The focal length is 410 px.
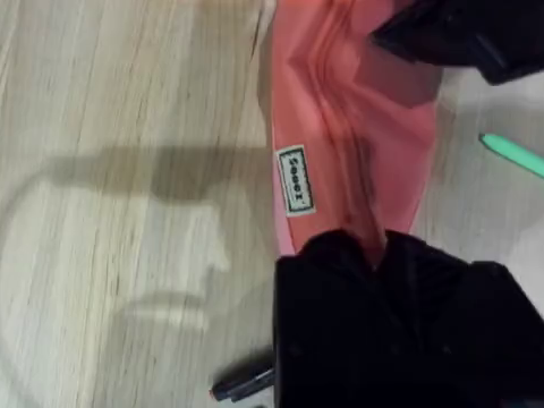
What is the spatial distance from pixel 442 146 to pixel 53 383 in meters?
0.280

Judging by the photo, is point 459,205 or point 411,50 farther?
point 459,205

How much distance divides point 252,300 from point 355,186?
10.6 cm

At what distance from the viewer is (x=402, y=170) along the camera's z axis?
21.6 centimetres

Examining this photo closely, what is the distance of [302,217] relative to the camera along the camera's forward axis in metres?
0.203

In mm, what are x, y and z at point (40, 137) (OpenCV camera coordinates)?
(-135, -39, 239)

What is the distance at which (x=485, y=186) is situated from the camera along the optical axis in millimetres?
275

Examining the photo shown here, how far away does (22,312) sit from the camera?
23.6 centimetres

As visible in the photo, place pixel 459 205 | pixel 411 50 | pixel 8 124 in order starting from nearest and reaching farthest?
pixel 411 50 → pixel 8 124 → pixel 459 205

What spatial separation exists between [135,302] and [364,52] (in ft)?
0.622

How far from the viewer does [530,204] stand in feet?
0.914

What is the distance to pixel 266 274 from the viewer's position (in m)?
0.255

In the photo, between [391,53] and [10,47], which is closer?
[391,53]

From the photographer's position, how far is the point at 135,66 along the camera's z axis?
24.7 centimetres

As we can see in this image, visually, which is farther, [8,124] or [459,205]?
[459,205]

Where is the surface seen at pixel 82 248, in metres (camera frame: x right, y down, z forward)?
(-0.112, 0.026, 0.241)

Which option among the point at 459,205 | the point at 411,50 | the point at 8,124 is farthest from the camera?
the point at 459,205

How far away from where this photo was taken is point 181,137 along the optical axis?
0.819ft

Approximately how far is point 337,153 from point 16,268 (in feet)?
0.635

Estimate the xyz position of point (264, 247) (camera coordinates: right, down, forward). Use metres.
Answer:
(-0.005, 0.027, 0.255)

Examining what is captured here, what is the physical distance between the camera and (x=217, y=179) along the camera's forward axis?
0.252m

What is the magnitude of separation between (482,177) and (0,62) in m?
0.305

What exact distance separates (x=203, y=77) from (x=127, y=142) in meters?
0.060
